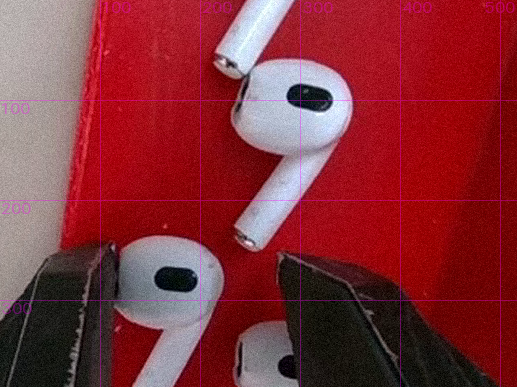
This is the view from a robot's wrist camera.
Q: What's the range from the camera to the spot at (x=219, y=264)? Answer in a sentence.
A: From the viewpoint of this photo, the spot at (x=219, y=264) is 10.3 cm away.
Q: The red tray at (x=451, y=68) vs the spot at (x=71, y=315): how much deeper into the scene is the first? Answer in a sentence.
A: The front-to-back separation from the spot at (x=71, y=315) back to the red tray at (x=451, y=68) is 4.4 cm.
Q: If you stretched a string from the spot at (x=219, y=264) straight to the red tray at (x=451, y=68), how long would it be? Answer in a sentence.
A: The 3D distance between the spot at (x=219, y=264) and the red tray at (x=451, y=68) comes to 5.1 cm.
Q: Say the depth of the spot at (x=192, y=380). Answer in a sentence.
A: Measured from the camera, the spot at (x=192, y=380) is 11.1 cm away.
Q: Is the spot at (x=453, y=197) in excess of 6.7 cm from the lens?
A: Yep.
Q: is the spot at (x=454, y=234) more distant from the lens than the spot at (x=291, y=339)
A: Yep.
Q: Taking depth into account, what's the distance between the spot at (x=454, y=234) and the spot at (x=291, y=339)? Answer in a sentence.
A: From the spot at (x=454, y=234) to the spot at (x=291, y=339) it is 4.0 cm.
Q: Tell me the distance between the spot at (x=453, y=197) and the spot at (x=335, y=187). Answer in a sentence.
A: A straight line from the spot at (x=453, y=197) to the spot at (x=335, y=187) would be 2.2 cm long.
